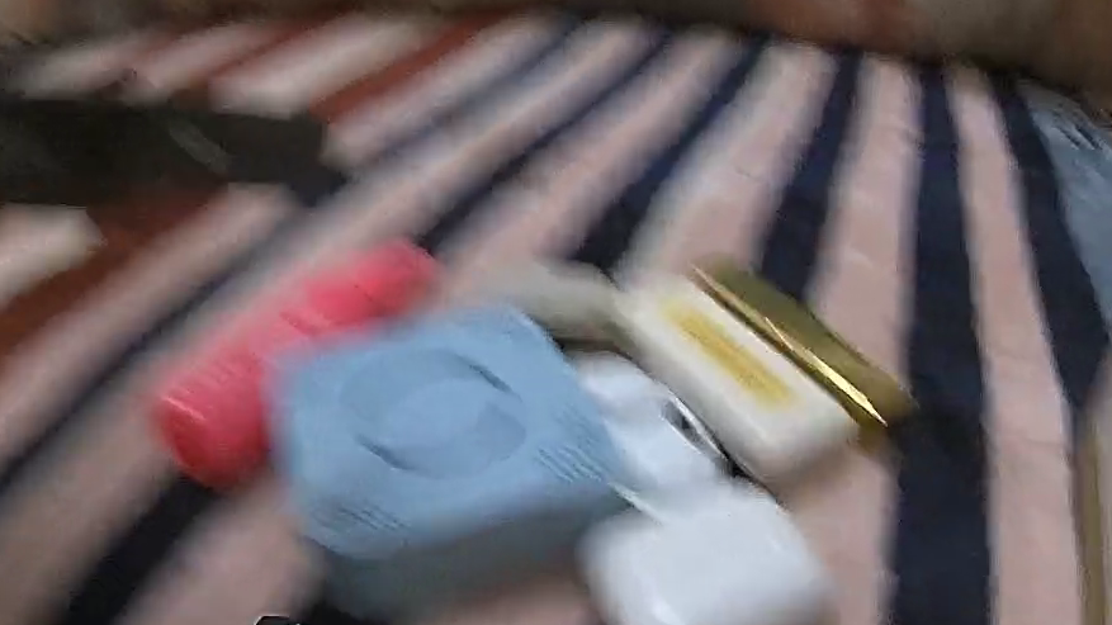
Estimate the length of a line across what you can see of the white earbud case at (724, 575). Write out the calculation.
Physical span: about 5.1 cm
Opposite edges: (601, 617), (809, 548)
Apparent span = sqrt((809 - 601)^2 + (617 - 548)^2) = 219 px
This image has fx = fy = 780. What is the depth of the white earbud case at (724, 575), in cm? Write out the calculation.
Depth = focal length * physical span / apparent span = 780 * 5.1 / 219 = 18.2 cm
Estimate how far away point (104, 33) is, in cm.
65.5
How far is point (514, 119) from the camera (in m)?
0.418
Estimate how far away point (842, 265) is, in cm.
30.1
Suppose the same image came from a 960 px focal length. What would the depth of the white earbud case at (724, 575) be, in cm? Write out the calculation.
Depth = focal length * physical span / apparent span = 960 * 5.1 / 219 = 22.4 cm
